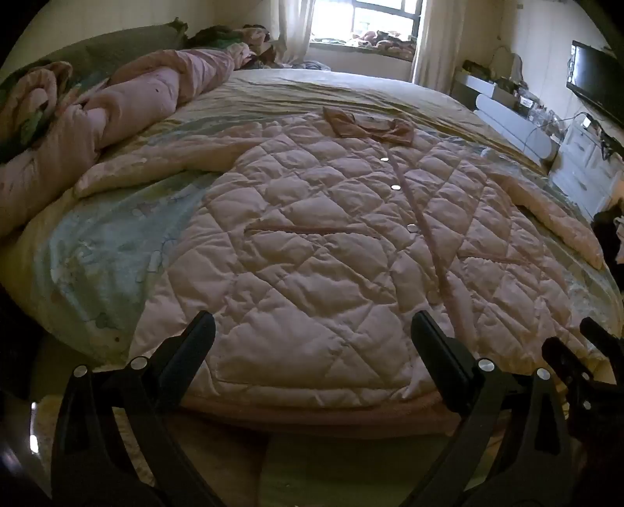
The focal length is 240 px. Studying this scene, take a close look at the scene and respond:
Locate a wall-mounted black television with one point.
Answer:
(597, 78)

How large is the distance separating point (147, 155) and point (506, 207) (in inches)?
28.36

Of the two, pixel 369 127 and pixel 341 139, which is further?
pixel 369 127

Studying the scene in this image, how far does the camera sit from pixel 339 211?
281 millimetres

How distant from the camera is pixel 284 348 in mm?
154

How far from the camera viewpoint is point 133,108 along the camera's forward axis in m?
0.501

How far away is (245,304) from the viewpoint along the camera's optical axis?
0.182 m

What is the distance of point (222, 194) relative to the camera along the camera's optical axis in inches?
11.16

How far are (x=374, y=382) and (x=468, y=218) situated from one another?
27.9cm

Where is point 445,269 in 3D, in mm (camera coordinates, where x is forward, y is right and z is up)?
(234, 147, -23)

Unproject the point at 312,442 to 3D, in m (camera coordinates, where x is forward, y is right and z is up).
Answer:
(0.131, 0.000, -0.140)

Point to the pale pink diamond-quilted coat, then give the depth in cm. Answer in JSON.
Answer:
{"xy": [332, 242], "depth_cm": 23.1}

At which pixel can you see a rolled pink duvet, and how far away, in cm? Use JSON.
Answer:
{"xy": [129, 109], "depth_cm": 48.7}

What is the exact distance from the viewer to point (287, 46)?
1829 millimetres

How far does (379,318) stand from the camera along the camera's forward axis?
0.177m

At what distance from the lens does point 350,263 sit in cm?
21.3

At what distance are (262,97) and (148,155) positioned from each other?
0.559m

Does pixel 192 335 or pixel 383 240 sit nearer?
pixel 192 335

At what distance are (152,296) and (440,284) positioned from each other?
27.4 centimetres

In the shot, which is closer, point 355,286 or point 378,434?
point 378,434
